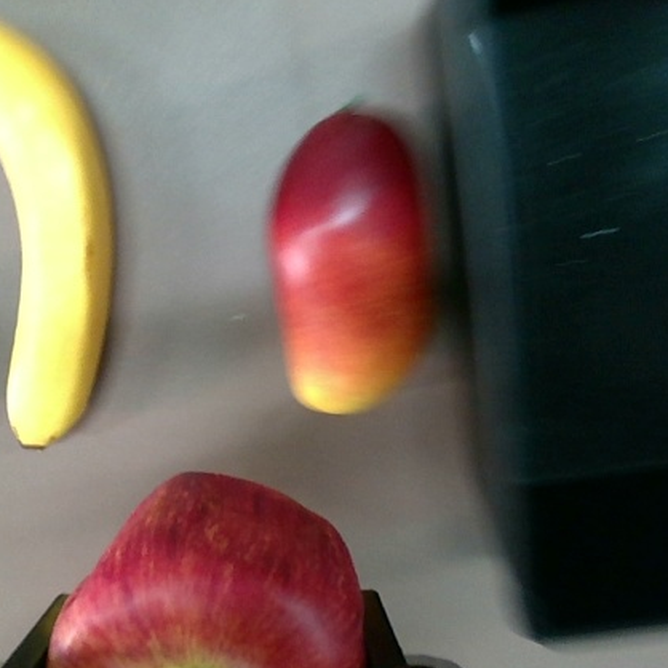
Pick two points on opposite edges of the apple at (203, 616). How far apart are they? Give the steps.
Real size ≈ 6.3 cm
Edges: (58, 616), (361, 616)
Size in pixels = 361 - 58 = 303 px
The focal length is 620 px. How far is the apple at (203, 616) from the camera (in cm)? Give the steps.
Distance = focal length · real size / size in pixels = 620 · 6.3 / 303 = 12.9 cm
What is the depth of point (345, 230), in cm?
22.0
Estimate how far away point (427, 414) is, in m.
0.30
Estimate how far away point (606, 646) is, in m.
0.33
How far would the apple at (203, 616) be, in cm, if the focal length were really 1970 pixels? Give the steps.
Distance = focal length · real size / size in pixels = 1970 · 6.3 / 303 = 41.0 cm
